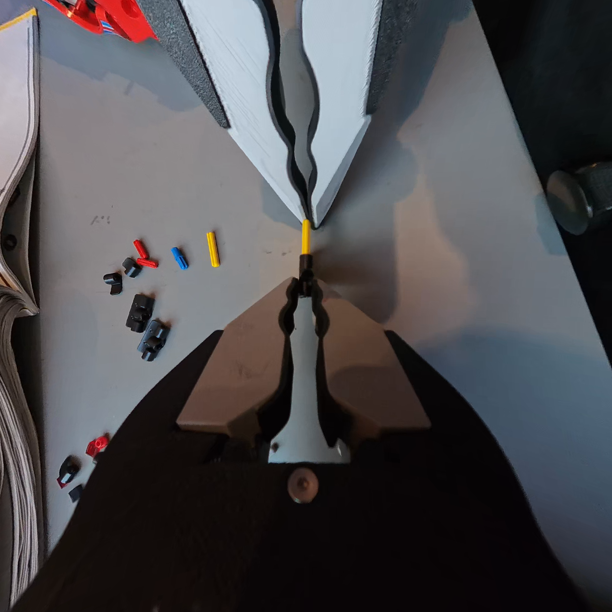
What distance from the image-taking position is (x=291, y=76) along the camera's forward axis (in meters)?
0.171

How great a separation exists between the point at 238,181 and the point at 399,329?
14.1 cm

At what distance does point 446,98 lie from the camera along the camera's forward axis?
0.492 ft

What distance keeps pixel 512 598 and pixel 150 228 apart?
0.743ft

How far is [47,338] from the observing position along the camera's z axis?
194 millimetres

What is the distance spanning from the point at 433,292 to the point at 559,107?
9.9 cm

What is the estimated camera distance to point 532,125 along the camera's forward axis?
13.3cm

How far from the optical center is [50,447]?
0.607 feet

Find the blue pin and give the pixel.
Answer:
[179,257]

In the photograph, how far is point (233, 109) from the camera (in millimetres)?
103

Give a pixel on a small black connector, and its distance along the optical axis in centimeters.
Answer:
(305, 264), 14.5 centimeters

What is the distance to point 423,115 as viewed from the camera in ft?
0.498

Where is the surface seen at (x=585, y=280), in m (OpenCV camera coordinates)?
(0.141, -0.013, 0.130)

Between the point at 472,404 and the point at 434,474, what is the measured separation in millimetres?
101

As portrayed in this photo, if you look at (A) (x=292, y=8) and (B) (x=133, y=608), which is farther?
(A) (x=292, y=8)

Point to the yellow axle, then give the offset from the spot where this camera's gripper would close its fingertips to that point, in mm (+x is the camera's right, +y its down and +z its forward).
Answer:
[306, 241], offset (1, -22, -6)

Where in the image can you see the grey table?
[430, 298]

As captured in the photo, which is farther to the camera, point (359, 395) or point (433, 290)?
point (433, 290)

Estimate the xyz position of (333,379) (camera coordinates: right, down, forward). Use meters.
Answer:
(0.008, 0.022, 0.076)

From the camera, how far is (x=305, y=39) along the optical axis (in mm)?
84

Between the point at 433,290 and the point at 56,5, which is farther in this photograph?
the point at 56,5

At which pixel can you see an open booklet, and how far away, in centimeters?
[16,132], 21.5 centimeters

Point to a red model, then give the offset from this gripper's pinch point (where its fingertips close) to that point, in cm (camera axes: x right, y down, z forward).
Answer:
(109, 16), offset (-11.4, -15.3, -0.3)
